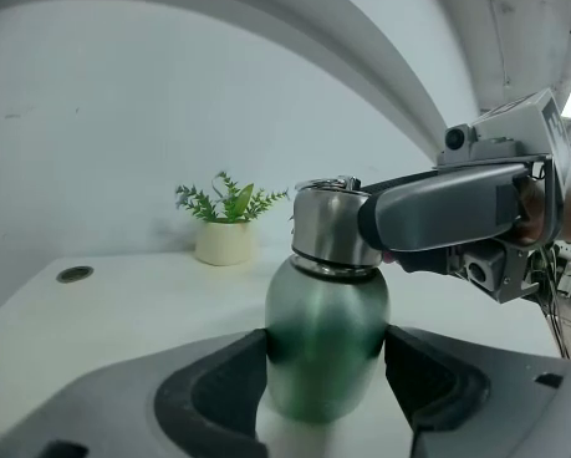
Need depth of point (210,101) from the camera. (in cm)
38.9

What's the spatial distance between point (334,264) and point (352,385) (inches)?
2.6

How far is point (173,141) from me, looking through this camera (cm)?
37.2

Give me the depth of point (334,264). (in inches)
2.9

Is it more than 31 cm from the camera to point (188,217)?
Yep

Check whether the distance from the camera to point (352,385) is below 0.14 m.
Yep

